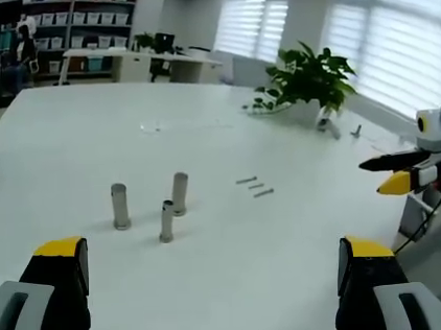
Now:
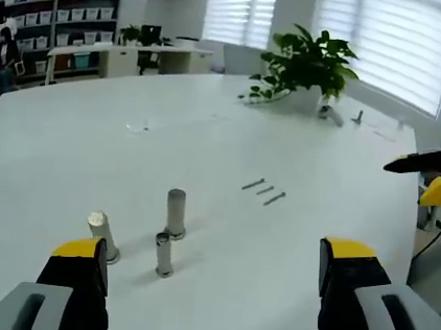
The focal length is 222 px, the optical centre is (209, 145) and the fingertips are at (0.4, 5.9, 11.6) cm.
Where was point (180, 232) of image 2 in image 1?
[181, 209]
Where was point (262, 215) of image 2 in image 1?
[251, 206]
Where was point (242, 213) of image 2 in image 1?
[234, 202]
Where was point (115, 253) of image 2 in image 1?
[126, 222]
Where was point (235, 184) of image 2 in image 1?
[231, 179]
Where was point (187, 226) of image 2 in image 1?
[187, 205]
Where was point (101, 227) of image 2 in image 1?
[120, 195]
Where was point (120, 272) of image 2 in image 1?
[128, 237]
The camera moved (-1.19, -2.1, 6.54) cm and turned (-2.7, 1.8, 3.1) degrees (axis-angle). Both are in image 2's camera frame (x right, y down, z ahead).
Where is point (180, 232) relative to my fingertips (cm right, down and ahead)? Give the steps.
In image 1: (181, 209)
Lens distortion: small
With the camera's turn undone = (181, 209) rotated by (2.7, -1.8, -3.1) degrees = (177, 200)
Disparity in y = 200 − 232 = -32 px
Pixels from centre = 200 − 145 = 55 px
Depth = (focal length × move down − pixels from centre × move ahead) ÷ disparity = (222 × (-2.1) − 55 × 6.54) ÷ (-32) = (-466.2 − 359.7) ÷ (-32) = -825.9 ÷ (-32) = 25.8 cm
Right of the camera ≈ -3.7 cm
Down from the camera ≈ 10.8 cm
Offset = (right, down, depth) − fingertips = (-3.7, 10.8, 25.8) − (0.4, 5.9, 11.6) = (-4.1, 4.9, 14.2) cm
Would closing now pinch that exact spot? no
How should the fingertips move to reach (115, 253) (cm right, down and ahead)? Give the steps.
In image 1: (126, 222)
Lens distortion: too large to triangulate
Depth by eye ≈ 20.6 cm
Right of the camera ≈ -10.3 cm
Down from the camera ≈ 11.8 cm
Offset = (right, down, depth) − fingertips = (-10.3, 11.8, 20.6) − (0.4, 5.9, 11.6) = (-10.7, 5.9, 9.0) cm
Would closing now pinch that exact spot? no
